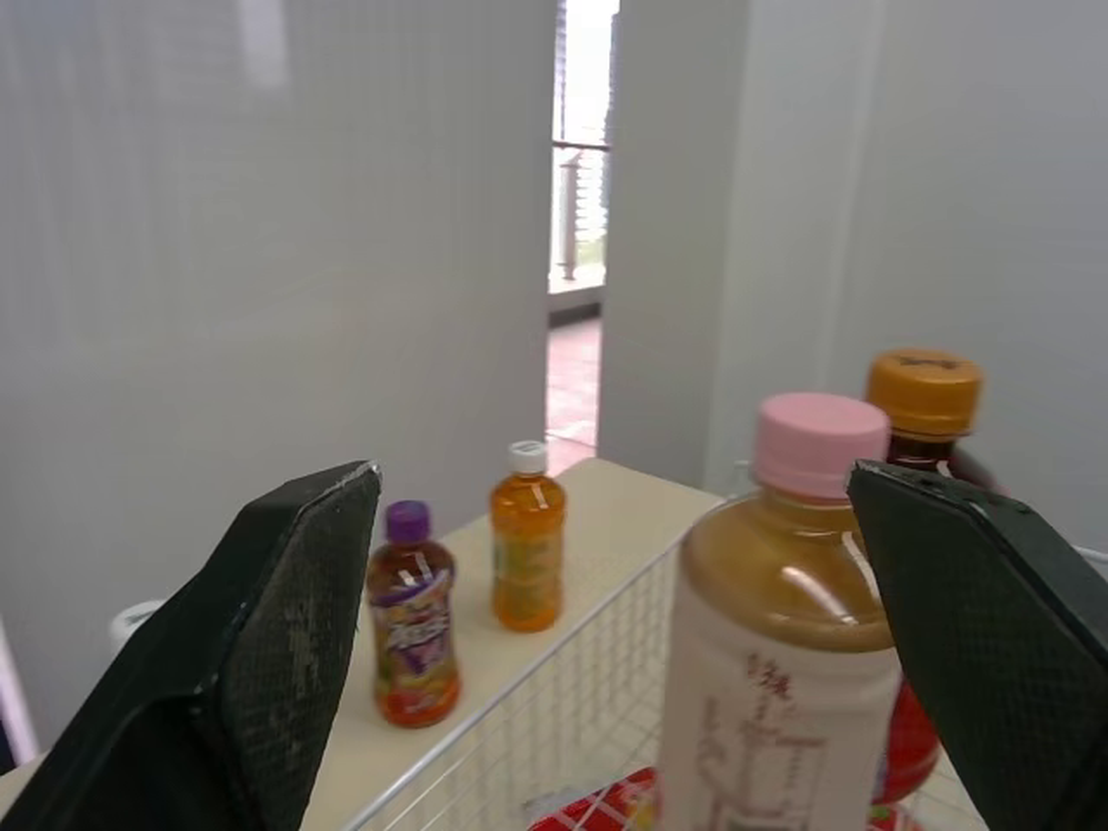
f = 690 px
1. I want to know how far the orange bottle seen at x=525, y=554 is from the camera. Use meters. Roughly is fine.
Its depth is about 0.53 m.
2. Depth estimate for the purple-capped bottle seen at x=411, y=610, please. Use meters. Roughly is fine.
0.43 m, roughly.
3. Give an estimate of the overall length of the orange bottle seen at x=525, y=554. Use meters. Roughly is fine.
Somewhere around 0.16 m.
